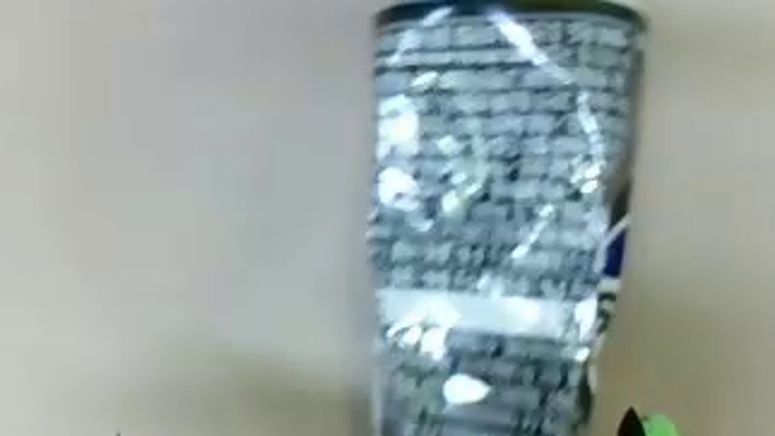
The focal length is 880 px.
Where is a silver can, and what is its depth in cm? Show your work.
Location: (504, 63)
Endpoints: (375, 281), (618, 295)
Apparent size = √((618 − 375)² + (295 − 281)²) = 243 px
True size ≈ 4.3 cm
Depth = focal length × true size / apparent size = 880 × 4.3 / 243 = 15.6 cm
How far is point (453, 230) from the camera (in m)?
0.149
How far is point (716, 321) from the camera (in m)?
0.182
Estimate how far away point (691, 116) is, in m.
0.180
